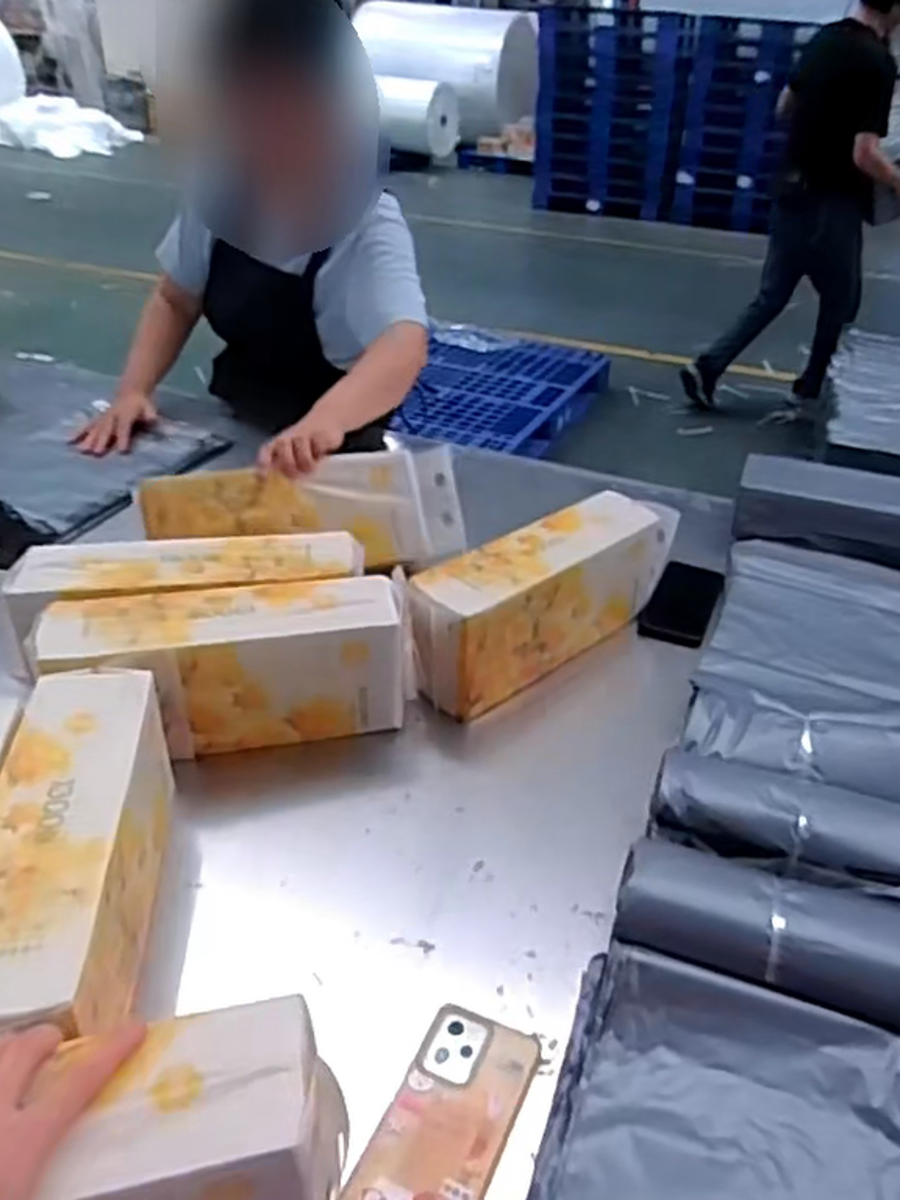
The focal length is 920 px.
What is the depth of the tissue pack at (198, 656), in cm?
86.5
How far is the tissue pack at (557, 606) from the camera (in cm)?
101.0
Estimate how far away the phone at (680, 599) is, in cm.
113.7
